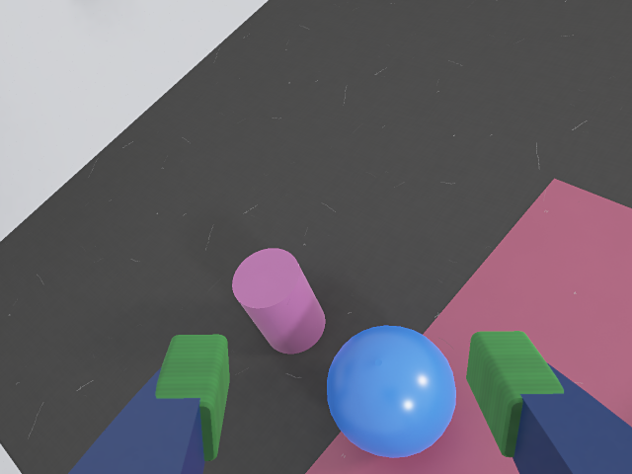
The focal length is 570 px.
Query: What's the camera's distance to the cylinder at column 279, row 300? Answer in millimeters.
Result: The depth is 274 millimeters.
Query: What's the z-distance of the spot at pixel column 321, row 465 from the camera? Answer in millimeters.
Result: The spot at pixel column 321, row 465 sits about 273 millimeters away.
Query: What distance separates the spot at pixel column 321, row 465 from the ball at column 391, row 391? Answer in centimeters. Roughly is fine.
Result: Around 7 centimeters, point to point.
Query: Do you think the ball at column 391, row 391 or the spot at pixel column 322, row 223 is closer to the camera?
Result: Looks like the ball at column 391, row 391.
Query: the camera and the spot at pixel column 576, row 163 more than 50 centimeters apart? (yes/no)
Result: No
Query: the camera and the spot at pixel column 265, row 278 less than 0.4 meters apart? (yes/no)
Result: Yes
